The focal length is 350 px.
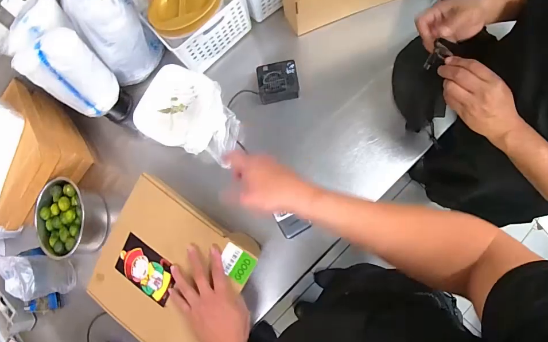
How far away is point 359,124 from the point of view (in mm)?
680

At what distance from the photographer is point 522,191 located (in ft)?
2.17

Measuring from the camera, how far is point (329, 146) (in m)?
0.69

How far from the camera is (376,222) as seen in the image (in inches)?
15.26

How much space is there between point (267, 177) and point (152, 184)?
0.26 metres

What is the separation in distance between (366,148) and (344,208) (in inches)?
11.20

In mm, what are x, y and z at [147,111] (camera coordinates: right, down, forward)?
(-265, -120, 682)

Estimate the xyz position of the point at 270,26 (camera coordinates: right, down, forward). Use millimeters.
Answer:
(-26, -332, 771)

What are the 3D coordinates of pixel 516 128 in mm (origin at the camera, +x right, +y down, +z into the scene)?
(340, -69, 417)

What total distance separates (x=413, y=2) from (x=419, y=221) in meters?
0.61

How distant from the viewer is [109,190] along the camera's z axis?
0.86 metres

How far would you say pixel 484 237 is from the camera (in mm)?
329

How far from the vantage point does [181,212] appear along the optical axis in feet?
2.00

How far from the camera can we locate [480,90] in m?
0.41

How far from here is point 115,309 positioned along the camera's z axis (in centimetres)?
58.5

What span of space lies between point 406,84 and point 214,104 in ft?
1.23
